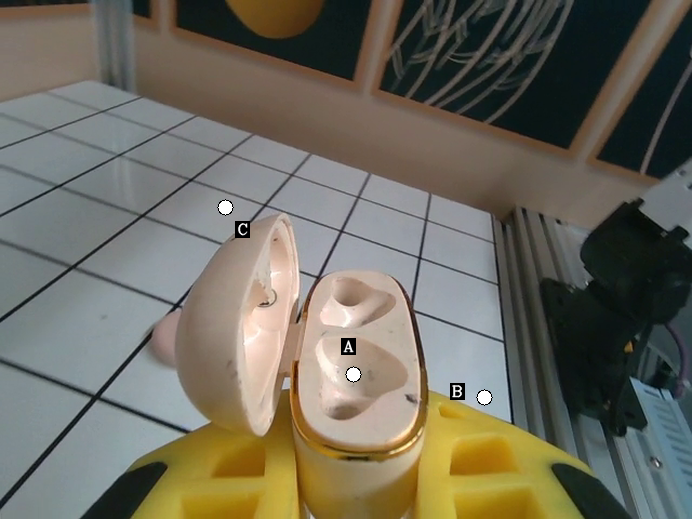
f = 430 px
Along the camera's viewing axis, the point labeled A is 78 mm out.
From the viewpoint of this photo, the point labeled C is 504 mm away.
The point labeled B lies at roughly 367 mm from the camera.
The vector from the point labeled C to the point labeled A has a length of 457 mm.
